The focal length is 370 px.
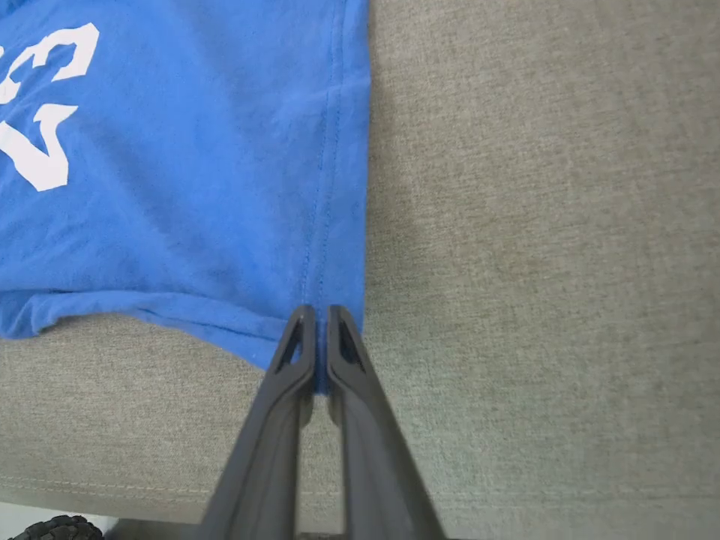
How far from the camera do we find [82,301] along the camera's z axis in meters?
0.160

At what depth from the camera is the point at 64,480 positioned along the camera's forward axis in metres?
0.176

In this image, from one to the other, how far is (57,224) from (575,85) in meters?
0.250

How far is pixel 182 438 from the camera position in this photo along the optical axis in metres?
0.162

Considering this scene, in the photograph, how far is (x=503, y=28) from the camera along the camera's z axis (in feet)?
0.536

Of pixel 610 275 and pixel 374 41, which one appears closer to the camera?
pixel 610 275

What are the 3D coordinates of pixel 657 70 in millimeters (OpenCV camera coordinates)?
(115, -77, 148)

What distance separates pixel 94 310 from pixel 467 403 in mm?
166

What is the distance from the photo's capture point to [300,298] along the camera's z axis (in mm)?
129

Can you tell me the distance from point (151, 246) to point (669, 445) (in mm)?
210

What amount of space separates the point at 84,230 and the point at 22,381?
9.4 cm

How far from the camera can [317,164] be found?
0.488 feet

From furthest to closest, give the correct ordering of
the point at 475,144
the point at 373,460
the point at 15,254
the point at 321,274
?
the point at 15,254 > the point at 475,144 > the point at 321,274 > the point at 373,460

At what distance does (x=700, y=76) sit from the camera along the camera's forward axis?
146mm

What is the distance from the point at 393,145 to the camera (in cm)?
15.9

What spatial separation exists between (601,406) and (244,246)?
0.140 meters

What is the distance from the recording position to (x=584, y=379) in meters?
0.134

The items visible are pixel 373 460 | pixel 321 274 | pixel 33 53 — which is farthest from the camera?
pixel 33 53

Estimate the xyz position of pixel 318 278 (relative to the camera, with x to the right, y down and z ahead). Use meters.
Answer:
(-0.015, 0.003, 0.128)

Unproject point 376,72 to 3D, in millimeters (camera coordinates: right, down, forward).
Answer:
(7, -90, 168)

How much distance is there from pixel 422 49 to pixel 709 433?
7.14 inches

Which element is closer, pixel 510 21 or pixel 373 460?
pixel 373 460
